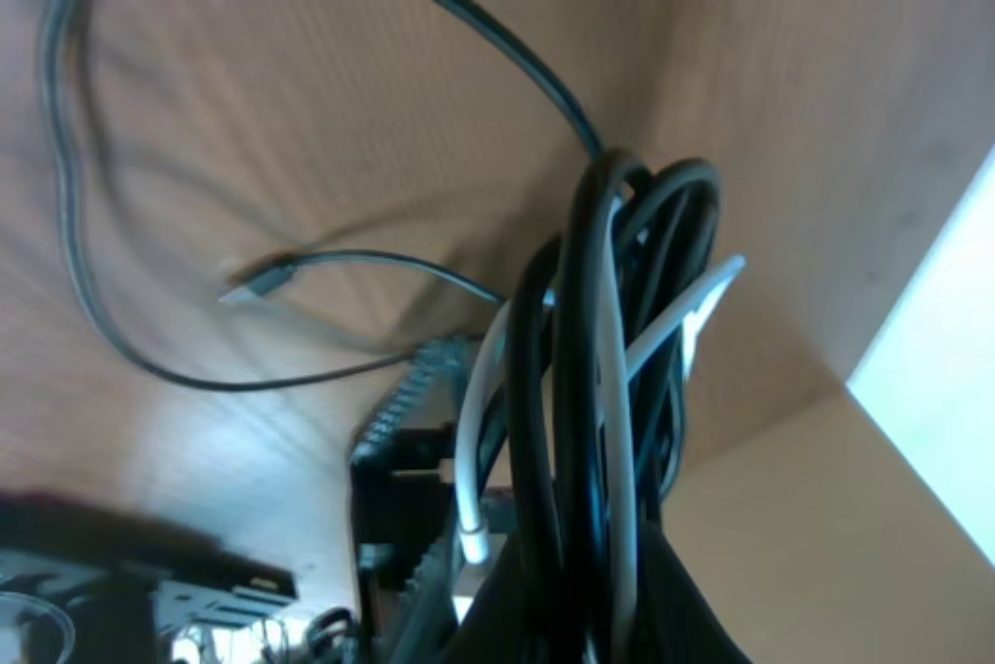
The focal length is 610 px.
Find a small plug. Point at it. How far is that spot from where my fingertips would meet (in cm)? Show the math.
Where the fingertips would meet: pixel (579, 557), depth ≈ 9.5 cm
Small plug: pixel (264, 276), depth ≈ 28.3 cm
Forward = object depth − fingertip depth = 28.3 − 9.5 = 18.8 cm
Right of the fingertips ≈ -14.8 cm
Down from the fingertips ≈ -6.3 cm
Total distance = √(forward² + right² + down²) = √(18.8² + (-14.8)² + (-6.3)²) = 24.7 cm
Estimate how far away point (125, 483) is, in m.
0.36
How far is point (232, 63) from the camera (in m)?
0.21
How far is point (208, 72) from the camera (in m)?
0.21
